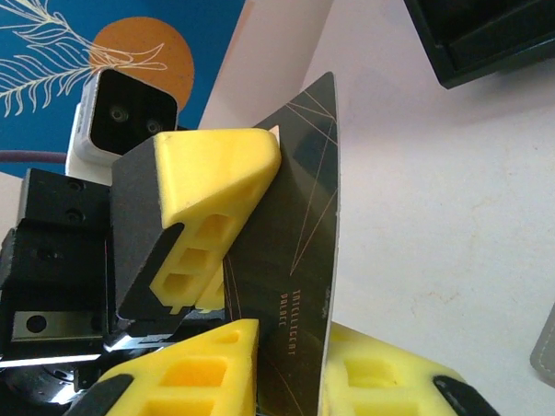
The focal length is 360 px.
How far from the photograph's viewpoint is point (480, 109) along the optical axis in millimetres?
241

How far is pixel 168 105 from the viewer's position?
190 mm

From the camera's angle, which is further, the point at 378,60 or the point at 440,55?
the point at 378,60

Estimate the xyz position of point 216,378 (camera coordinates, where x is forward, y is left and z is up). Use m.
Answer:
(0.071, 0.012, -0.034)

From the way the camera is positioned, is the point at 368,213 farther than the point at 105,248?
Yes

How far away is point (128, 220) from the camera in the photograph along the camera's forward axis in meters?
0.117

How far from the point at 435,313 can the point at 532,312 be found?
0.186 ft

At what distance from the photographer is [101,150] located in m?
0.162

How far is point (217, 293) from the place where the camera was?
0.409 ft

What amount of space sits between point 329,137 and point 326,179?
11 mm

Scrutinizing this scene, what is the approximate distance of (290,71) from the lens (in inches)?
25.80

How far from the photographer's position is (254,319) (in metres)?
0.090

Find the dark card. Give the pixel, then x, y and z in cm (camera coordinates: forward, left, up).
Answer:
(294, 283), at (8.7, -0.4, -1.8)

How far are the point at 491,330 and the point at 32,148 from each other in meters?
0.599

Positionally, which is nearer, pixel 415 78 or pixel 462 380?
pixel 462 380

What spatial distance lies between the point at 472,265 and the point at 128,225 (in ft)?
0.613

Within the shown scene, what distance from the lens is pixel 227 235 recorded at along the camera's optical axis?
11.1 cm

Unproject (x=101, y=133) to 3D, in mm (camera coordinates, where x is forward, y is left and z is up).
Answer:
(163, 79, 33)
